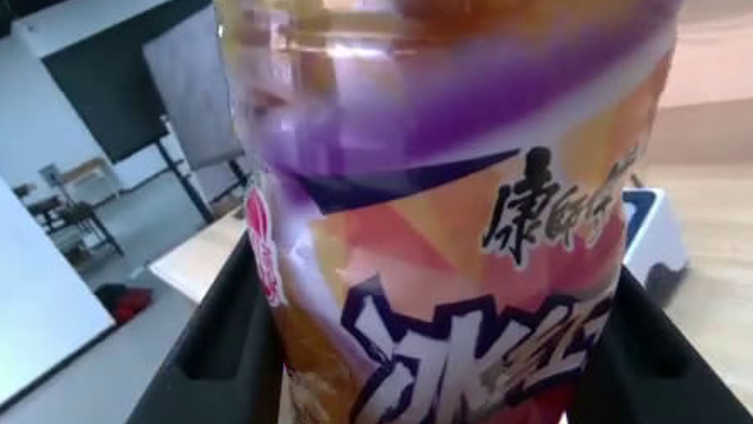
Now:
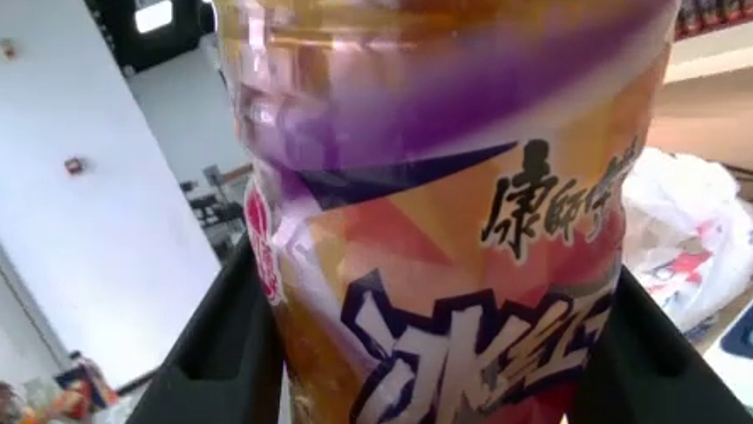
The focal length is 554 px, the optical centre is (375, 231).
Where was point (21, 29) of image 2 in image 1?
out of view
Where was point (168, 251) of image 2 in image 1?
[9, 264]
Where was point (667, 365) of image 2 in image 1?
on the gripper
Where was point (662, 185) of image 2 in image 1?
hidden
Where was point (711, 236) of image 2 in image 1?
hidden
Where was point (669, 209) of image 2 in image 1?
hidden
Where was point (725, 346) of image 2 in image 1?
hidden
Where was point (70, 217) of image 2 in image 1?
out of view
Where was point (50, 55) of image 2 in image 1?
out of view
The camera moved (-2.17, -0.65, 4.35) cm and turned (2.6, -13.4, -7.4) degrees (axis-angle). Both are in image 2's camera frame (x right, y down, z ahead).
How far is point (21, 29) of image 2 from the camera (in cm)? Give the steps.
In image 1: out of view, so can't triangulate
Depth ≈ 240.6 cm
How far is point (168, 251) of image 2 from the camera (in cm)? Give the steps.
In image 1: (9, 264)
Lens distortion: small
With the camera's turn undone = (9, 264) rotated by (-2.6, 13.4, 7.4) degrees = (170, 250)
Parallax in x = 170 − 168 = 2 px, too small to triangulate
Depth ≈ 278.2 cm
